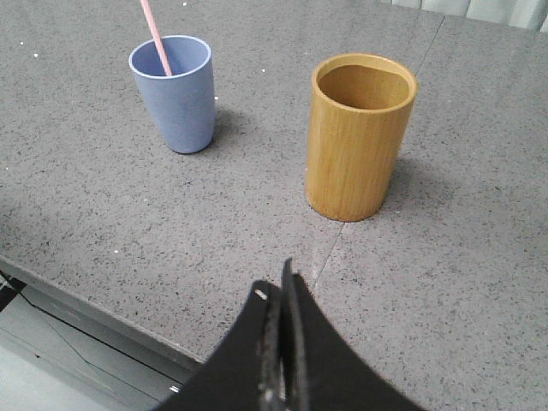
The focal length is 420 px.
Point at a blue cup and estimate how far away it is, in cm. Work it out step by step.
Pixel: (180, 100)
Edge pixels: (162, 38), (204, 147)
Size in pixels = √((204 - 162)² + (147 - 38)²) = 117 px
Physical size ≈ 11.8 cm
Depth = focal length · physical size / size in pixels = 420 · 11.8 / 117 = 42.4 cm
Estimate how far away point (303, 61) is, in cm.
59.8
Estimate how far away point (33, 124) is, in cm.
51.2
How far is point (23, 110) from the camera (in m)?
0.531
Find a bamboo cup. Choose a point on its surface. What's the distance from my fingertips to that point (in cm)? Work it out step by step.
Where the fingertips would meet: pixel (282, 311), depth ≈ 11.7 cm
Bamboo cup: pixel (364, 93), depth ≈ 37.5 cm
Forward = object depth - fingertip depth = 37.5 - 11.7 = 25.8 cm
Right of the fingertips ≈ 8.0 cm
Down from the fingertips ≈ -12.2 cm
Distance = √(forward² + right² + down²) = √(25.8² + 8.0² + (-12.2)²) = 29.6 cm
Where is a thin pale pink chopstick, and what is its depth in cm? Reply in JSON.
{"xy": [152, 30], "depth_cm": 42.2}
